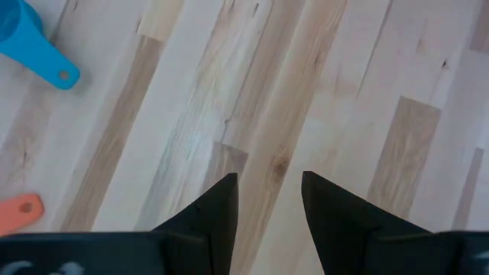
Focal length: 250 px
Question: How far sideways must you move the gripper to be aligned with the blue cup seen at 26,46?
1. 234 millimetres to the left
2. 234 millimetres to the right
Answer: 1

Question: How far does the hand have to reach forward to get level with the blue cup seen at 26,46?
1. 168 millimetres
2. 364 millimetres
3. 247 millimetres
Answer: 1

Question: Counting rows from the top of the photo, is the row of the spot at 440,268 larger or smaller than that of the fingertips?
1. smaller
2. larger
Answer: 2

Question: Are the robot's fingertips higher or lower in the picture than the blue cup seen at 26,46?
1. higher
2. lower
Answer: 2

